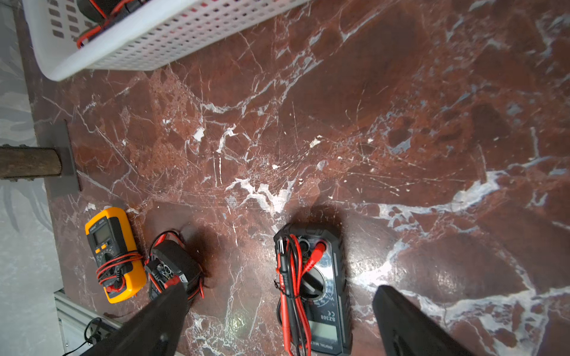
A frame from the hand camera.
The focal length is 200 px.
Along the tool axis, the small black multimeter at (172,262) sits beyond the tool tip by 11.7 cm.
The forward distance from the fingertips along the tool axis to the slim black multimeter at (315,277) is 7.1 cm.
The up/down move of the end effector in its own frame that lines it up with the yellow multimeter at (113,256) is 16.5 cm down.
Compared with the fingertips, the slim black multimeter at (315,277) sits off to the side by 3.5 cm to the right.
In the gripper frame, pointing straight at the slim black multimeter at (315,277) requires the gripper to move down.
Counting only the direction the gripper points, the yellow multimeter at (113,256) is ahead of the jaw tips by 17.7 cm.
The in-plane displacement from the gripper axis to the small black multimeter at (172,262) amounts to 13.3 cm to the left and 11.0 cm down.
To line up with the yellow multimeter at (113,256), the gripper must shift left.
